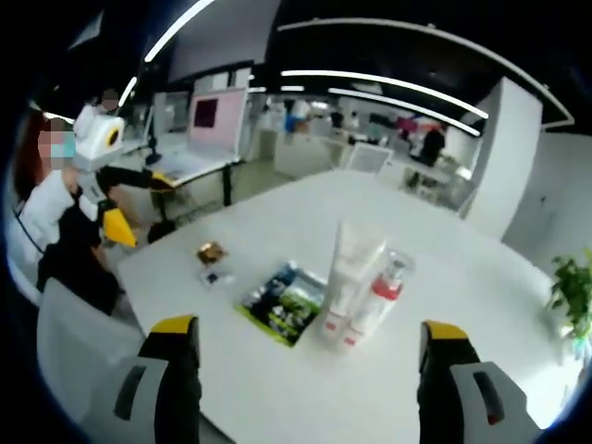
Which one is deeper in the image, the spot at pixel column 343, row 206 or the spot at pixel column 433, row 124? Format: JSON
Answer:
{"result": "spot at pixel column 433, row 124"}
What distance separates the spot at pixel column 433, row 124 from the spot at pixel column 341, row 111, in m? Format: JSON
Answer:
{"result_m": 2.225}
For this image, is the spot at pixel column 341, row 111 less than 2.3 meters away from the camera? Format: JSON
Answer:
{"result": false}
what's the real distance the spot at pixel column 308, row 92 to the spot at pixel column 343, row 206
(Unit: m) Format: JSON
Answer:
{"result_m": 4.337}
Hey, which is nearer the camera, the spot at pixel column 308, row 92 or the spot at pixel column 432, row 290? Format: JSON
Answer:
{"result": "spot at pixel column 432, row 290"}
